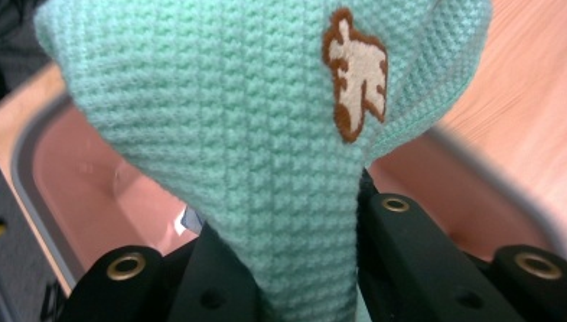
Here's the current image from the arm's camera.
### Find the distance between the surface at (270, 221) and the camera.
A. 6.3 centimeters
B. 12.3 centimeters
A.

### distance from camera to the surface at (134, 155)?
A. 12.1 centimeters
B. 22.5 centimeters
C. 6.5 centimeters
C.

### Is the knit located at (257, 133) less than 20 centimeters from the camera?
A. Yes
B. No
A.

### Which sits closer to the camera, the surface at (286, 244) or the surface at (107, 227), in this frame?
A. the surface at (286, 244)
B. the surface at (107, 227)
A.

